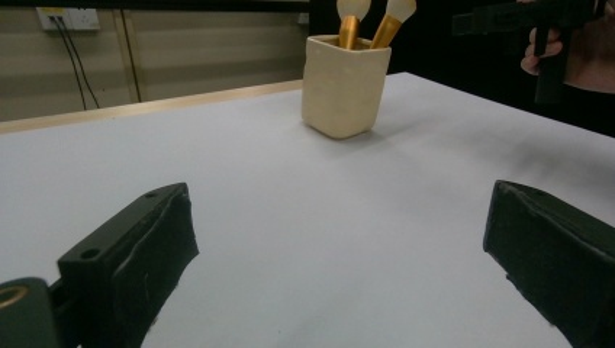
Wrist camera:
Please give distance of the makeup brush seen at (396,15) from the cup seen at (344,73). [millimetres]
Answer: The cup seen at (344,73) lies at a distance from the makeup brush seen at (396,15) of about 89 millimeters.
